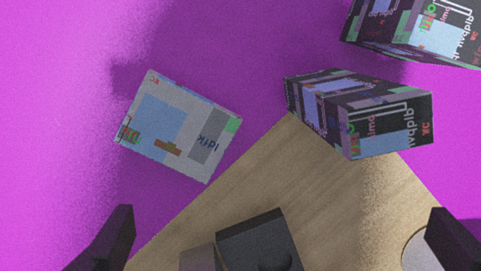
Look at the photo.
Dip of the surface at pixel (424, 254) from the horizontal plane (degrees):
90
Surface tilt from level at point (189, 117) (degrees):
0
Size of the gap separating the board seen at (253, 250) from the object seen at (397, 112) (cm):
8.2
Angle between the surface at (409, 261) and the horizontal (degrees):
90
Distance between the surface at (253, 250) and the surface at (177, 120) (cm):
12.1
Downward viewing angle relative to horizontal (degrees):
73
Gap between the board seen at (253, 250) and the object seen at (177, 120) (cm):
4.8
